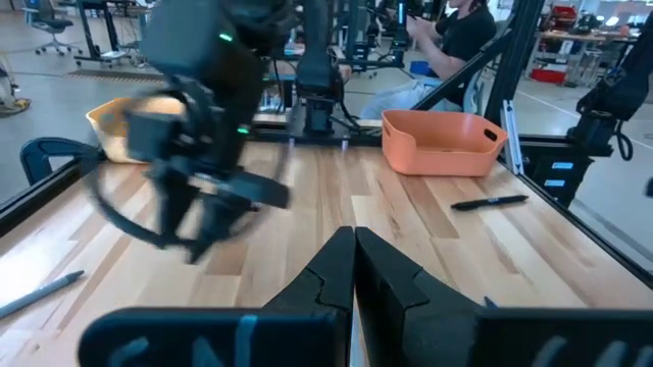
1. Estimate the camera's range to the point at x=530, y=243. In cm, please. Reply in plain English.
The camera sees the point at x=530, y=243 at a depth of 42.0 centimetres.
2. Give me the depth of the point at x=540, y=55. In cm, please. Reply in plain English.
The estimated depth of the point at x=540, y=55 from the camera is 457.4 centimetres.
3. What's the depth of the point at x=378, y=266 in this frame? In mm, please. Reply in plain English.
From the lens, the point at x=378, y=266 is about 76 millimetres away.
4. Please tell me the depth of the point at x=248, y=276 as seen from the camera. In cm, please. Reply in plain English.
The depth of the point at x=248, y=276 is 33.9 centimetres.
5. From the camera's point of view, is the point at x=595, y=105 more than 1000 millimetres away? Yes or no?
No
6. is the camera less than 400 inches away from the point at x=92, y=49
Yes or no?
Yes
